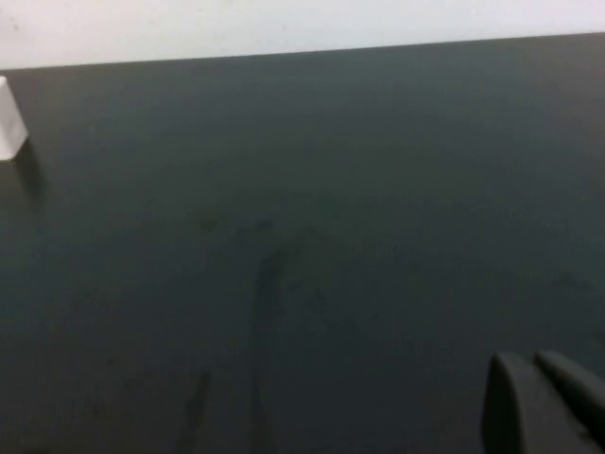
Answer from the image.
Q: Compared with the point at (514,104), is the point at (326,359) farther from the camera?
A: no
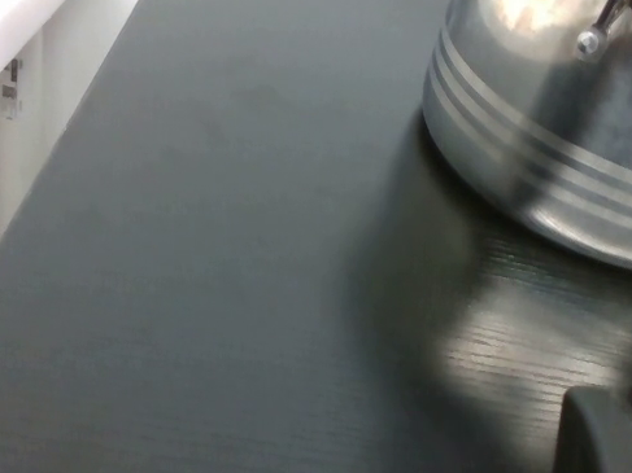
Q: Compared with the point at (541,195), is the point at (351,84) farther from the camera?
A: yes
